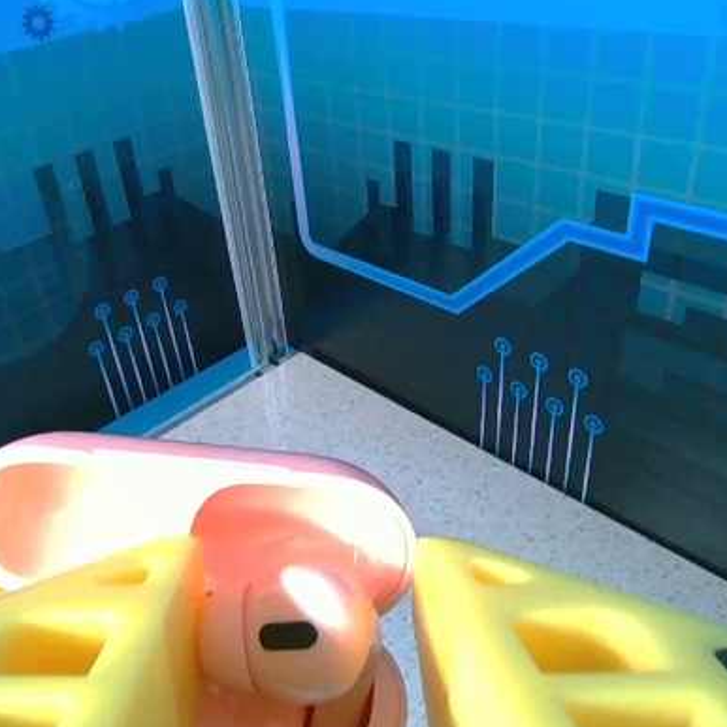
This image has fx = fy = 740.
### what length is the salmon-pink earbud at column 290, row 635
I need it in millimetres. Roughly is fine. Format: JSON
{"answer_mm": 20}

### distance camera the salmon-pink earbud at column 290, row 635
I need it in millimetres. Roughly is fine. Format: JSON
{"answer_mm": 86}

